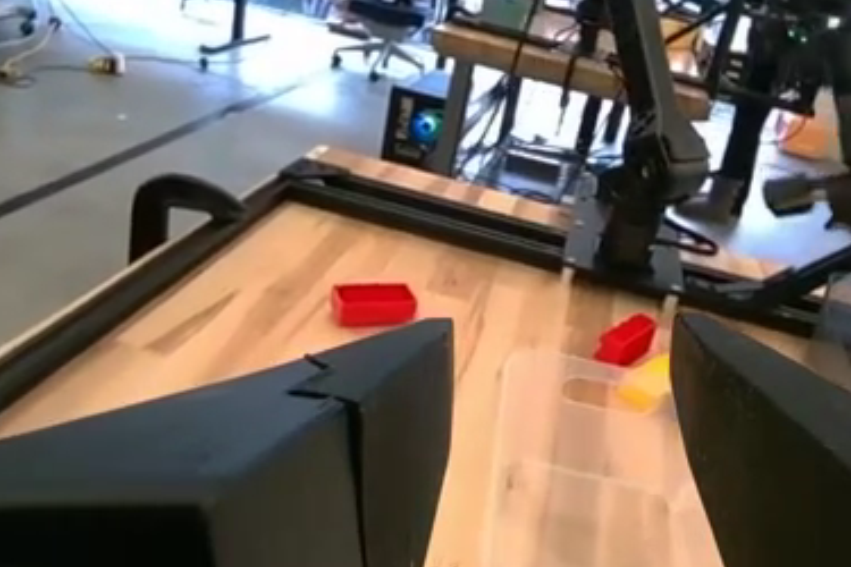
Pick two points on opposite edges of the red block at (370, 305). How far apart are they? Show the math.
Physical size ~ 6.9 cm
Edges: (332, 305), (416, 305)
Size in pixels = 416 - 332 = 84 px
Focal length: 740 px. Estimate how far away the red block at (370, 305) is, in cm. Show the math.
Depth = focal length * physical size / size in pixels = 740 * 6.9 / 84 = 60.8 cm
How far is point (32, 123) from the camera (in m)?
2.942
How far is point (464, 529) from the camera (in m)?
0.431
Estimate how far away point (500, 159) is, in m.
2.954
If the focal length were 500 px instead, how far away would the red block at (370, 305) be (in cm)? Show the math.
Depth = focal length * physical size / size in pixels = 500 * 6.9 / 84 = 41.1 cm
